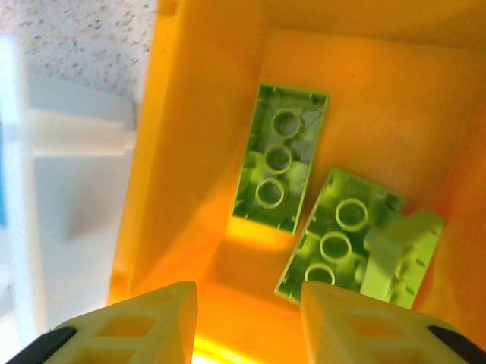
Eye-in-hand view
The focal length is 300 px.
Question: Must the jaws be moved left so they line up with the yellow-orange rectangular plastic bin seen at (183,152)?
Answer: yes

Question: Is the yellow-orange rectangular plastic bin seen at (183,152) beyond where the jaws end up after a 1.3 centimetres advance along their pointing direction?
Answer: yes

